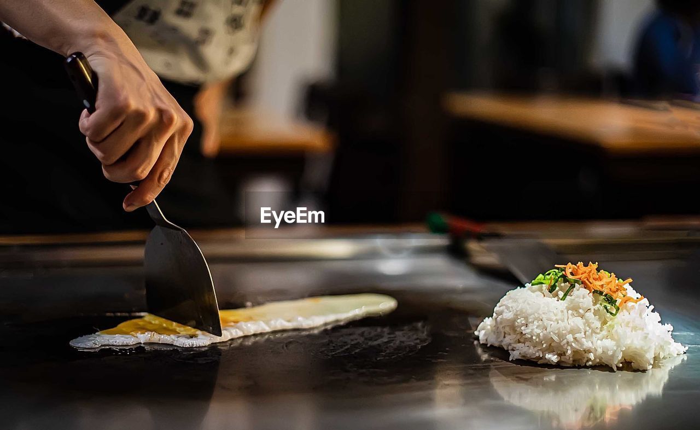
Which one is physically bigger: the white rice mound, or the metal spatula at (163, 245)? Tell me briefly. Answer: Looks like the metal spatula.
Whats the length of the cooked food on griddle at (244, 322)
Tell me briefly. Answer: Around 9.3 inches, longest side.
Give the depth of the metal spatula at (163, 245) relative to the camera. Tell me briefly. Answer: Around 32.9 inches.
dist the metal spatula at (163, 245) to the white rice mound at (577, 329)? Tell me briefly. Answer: 11.8 inches
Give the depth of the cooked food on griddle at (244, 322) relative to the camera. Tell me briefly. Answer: Estimated at 32.6 inches.
